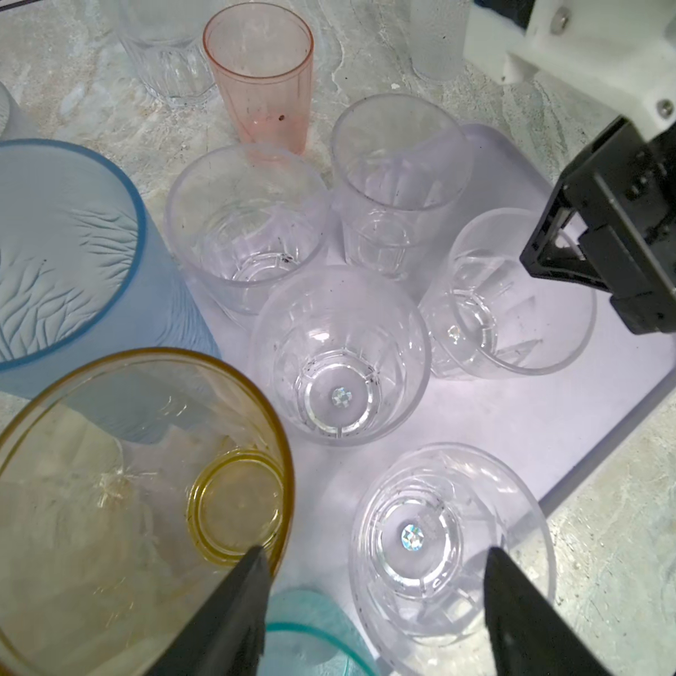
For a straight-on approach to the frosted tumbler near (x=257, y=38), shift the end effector eight centimetres to the left and fifteen centimetres up.
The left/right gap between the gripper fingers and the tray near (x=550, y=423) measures thirteen centimetres to the right.
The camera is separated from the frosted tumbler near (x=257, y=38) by twenty-eight centimetres.
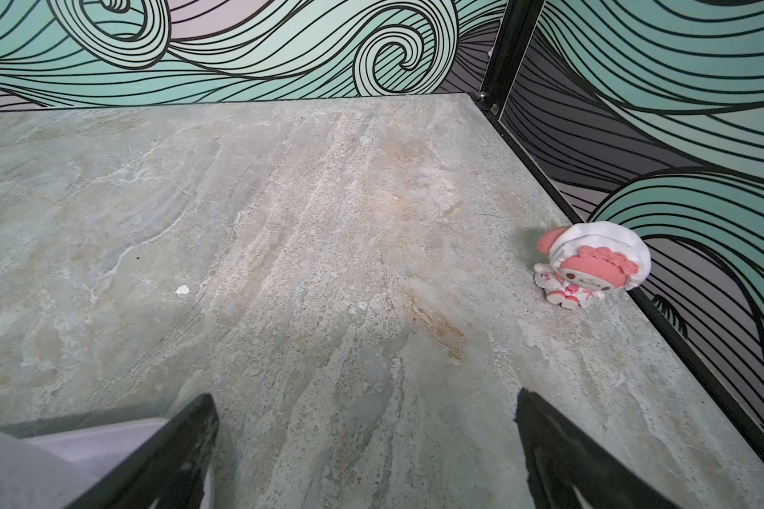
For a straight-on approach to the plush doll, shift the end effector thirteen centimetres to the right and zero centimetres up.
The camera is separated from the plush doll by seventeen centimetres.
